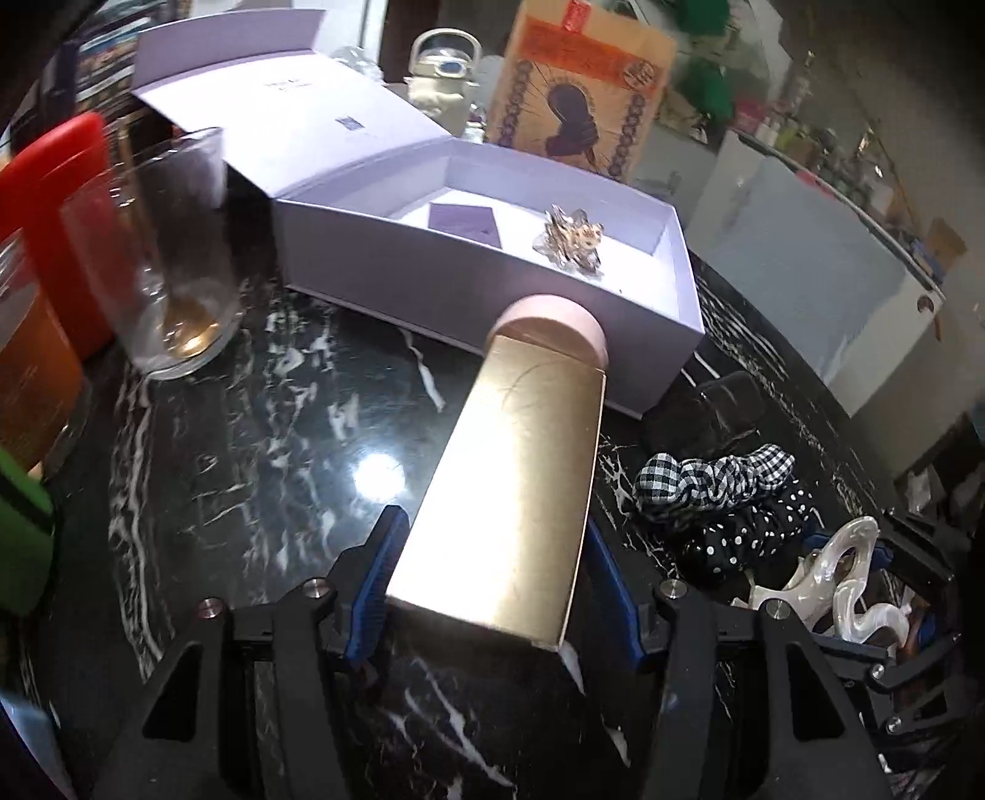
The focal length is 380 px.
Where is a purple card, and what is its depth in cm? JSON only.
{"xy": [473, 223], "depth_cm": 24.0}
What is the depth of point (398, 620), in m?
0.106
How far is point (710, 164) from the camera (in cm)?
148.1
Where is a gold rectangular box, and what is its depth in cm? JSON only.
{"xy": [494, 545], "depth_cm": 8.8}
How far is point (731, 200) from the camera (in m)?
1.204
